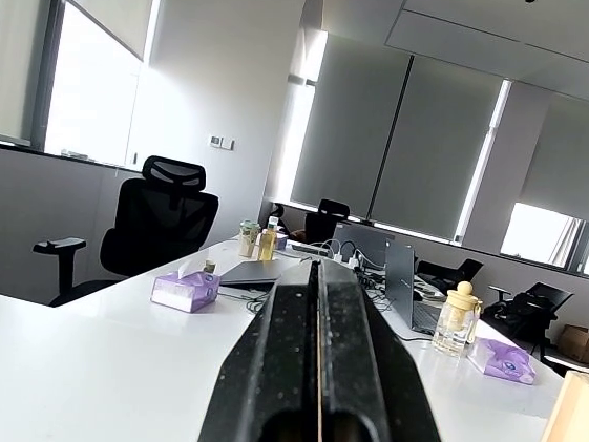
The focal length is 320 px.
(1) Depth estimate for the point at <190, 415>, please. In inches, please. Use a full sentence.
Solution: The point at <190, 415> lies at roughly 15.0 in from the camera.
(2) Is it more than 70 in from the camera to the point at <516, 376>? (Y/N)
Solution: N
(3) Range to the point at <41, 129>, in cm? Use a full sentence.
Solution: From the viewpoint of this photo, the point at <41, 129> is 166.0 cm away.
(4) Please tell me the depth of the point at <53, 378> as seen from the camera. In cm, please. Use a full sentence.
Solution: The point at <53, 378> is at a depth of 39.6 cm.
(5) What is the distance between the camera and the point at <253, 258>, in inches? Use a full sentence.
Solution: The range from the camera to the point at <253, 258> is 51.2 in.
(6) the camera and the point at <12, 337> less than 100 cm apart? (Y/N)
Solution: Y
